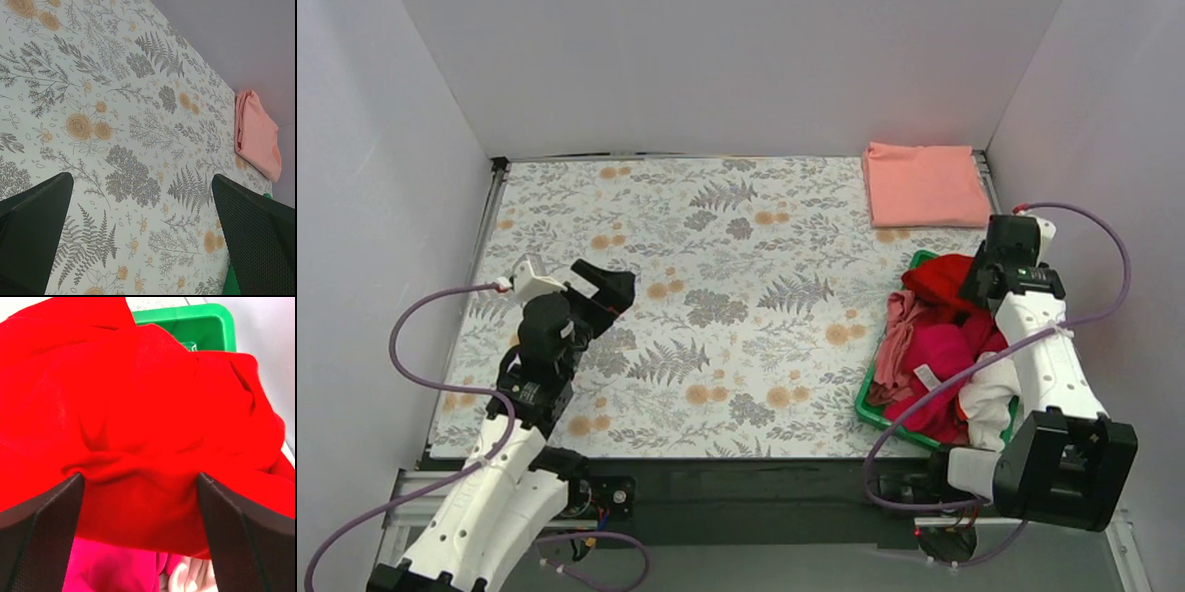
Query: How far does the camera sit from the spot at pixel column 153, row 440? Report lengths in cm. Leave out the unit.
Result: 14.0
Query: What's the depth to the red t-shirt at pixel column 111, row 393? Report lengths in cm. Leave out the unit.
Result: 14.2
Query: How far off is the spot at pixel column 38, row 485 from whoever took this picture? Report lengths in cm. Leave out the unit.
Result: 13.5
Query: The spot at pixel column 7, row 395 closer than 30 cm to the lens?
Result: yes
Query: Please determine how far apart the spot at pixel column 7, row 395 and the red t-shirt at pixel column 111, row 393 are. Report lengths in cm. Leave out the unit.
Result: 5.8
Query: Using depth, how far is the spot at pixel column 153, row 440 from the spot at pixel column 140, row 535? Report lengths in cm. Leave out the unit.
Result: 5.4
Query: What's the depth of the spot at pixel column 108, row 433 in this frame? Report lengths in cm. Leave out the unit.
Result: 14.0
